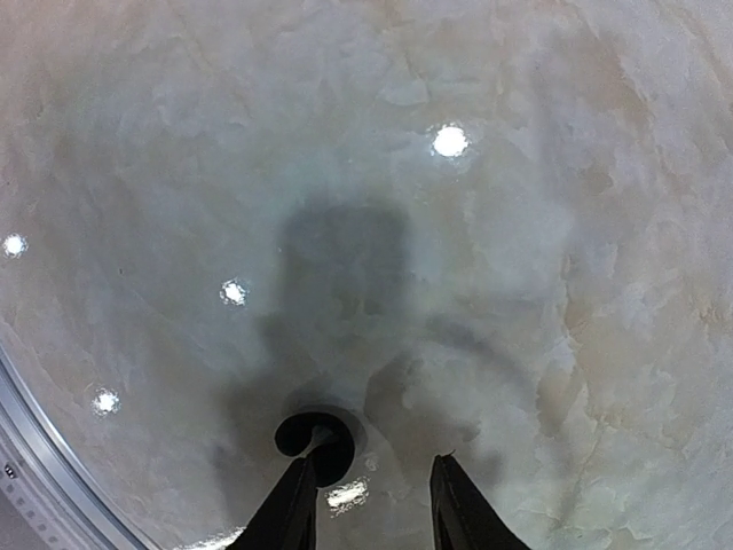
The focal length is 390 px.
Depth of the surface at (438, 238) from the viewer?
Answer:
Approx. 11.1 cm.
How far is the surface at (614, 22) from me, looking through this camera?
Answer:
Approx. 9.3 cm.
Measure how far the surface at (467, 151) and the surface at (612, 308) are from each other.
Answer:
Approx. 6.9 cm.
